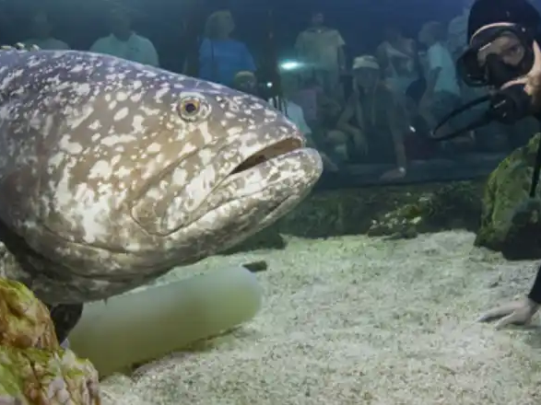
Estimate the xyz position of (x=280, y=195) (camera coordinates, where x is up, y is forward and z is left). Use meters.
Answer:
(0.02, 1.92, -0.03)

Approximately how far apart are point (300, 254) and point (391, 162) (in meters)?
2.45

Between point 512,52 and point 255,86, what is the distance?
6177 mm

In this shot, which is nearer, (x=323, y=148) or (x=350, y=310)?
(x=350, y=310)

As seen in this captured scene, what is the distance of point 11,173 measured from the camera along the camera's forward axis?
205 cm

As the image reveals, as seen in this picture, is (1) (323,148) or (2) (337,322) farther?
(1) (323,148)

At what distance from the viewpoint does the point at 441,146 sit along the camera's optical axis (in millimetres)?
8487

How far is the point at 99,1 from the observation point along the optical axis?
9975mm

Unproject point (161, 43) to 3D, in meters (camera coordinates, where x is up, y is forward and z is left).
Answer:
(2.36, 9.60, 1.61)

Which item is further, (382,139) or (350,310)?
(382,139)

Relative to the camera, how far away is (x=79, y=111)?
2091mm

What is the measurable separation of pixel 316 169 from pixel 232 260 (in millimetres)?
5057

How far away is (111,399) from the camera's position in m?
2.77

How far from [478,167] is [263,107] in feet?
22.2

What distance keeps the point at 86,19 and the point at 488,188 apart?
657cm

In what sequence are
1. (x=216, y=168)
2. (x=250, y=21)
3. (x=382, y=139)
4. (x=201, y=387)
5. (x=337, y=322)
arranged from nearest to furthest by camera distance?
(x=216, y=168) < (x=201, y=387) < (x=337, y=322) < (x=382, y=139) < (x=250, y=21)

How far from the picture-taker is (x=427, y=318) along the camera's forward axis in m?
3.99

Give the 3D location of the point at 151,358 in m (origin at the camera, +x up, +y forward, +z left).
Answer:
(-0.85, 3.52, 0.65)

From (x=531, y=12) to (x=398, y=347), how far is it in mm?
1825

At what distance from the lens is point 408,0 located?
10923 millimetres

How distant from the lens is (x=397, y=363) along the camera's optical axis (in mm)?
3072

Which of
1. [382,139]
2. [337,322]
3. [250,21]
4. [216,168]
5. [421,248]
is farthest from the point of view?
[250,21]

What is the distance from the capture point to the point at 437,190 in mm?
7897
